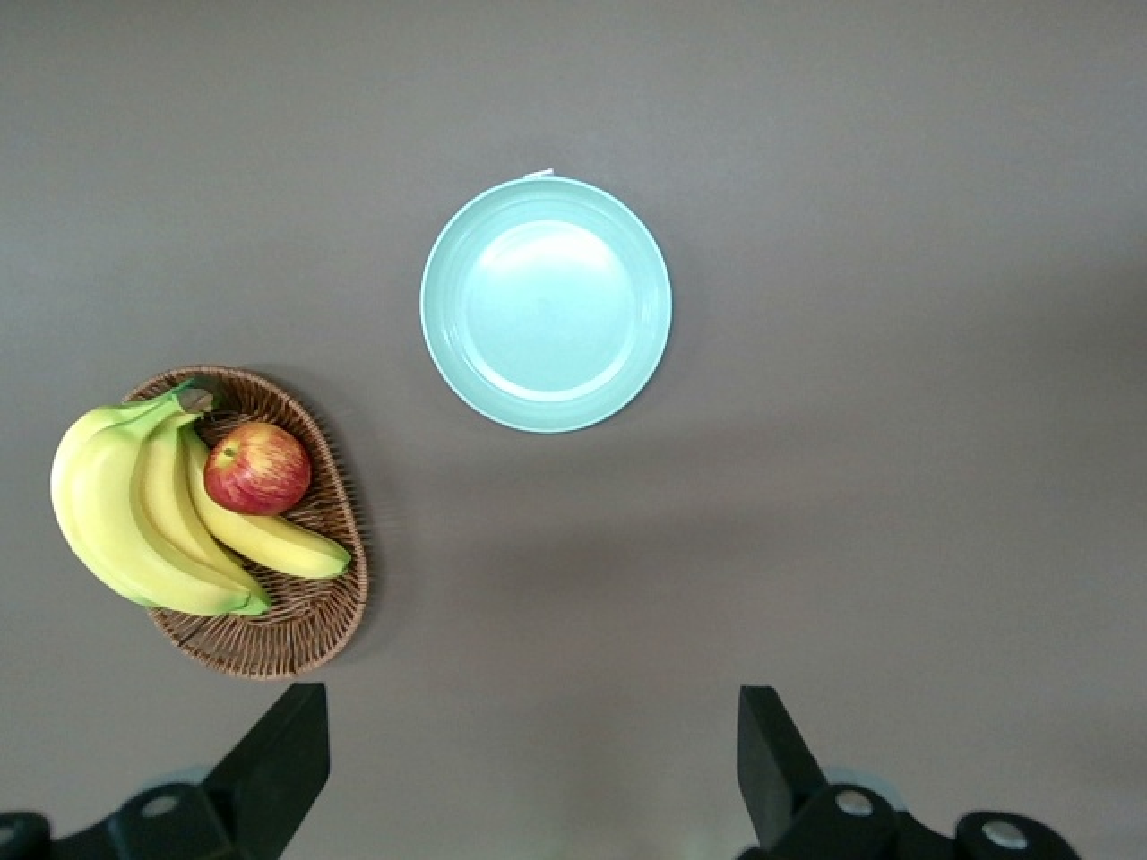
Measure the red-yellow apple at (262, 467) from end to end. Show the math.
Actual size ~ 7.3 cm
Edges: (224, 506), (292, 438)
Apparent size = sqrt((292 - 224)**2 + (506 - 438)**2) = 96 px
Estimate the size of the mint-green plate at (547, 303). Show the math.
Actual size ~ 19.8 cm
Edges: (457, 393), (635, 215)
Apparent size = sqrt((635 - 457)**2 + (393 - 215)**2) = 252 px
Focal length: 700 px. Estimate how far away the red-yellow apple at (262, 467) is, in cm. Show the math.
Depth = focal length * actual size / apparent size = 700 * 7.3 / 96 = 53.2 cm
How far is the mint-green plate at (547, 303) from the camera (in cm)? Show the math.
Depth = focal length * actual size / apparent size = 700 * 19.8 / 252 = 55.0 cm
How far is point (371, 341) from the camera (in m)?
0.58
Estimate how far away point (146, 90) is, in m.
0.55
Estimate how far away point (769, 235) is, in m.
0.55
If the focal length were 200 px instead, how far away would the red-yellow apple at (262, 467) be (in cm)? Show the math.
Depth = focal length * actual size / apparent size = 200 * 7.3 / 96 = 15.2 cm
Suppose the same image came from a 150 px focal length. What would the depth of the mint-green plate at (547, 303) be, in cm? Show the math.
Depth = focal length * actual size / apparent size = 150 * 19.8 / 252 = 11.8 cm
